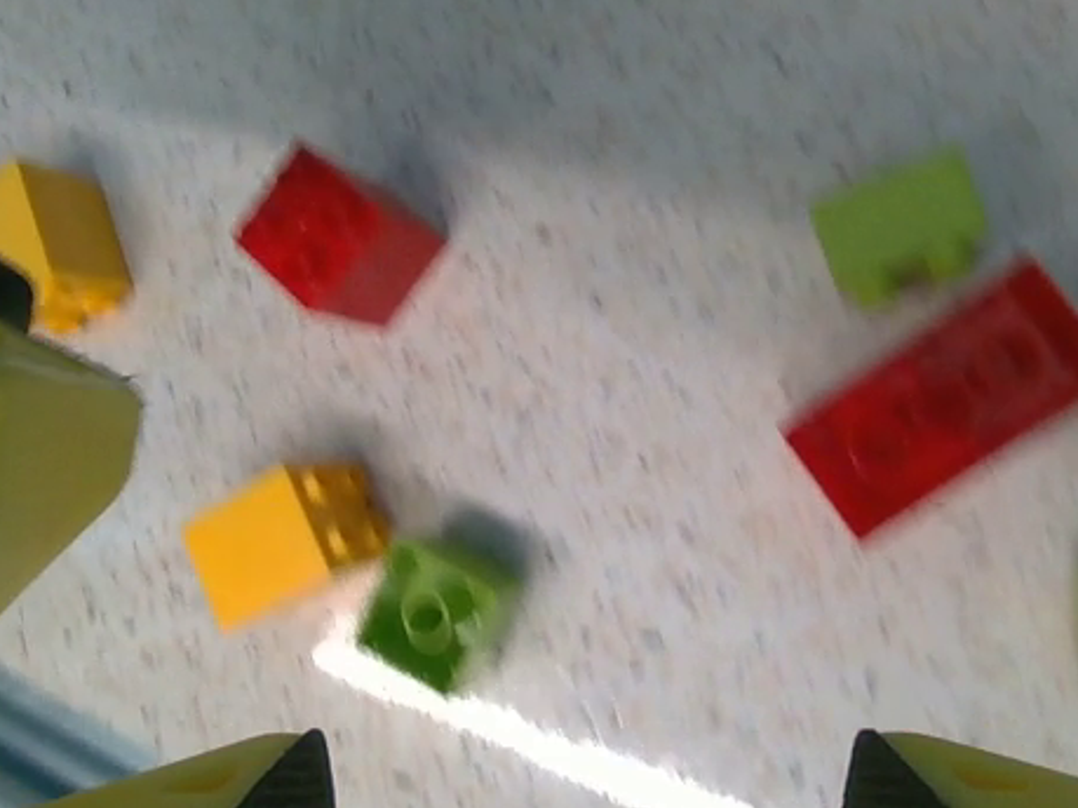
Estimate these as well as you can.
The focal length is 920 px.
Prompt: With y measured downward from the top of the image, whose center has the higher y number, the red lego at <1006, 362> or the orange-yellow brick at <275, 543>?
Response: the orange-yellow brick

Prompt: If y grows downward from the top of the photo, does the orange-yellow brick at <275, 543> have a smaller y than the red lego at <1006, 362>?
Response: no

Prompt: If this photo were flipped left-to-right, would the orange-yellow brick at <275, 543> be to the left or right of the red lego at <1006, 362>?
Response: right

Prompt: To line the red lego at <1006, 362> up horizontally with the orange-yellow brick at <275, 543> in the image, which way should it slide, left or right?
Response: left

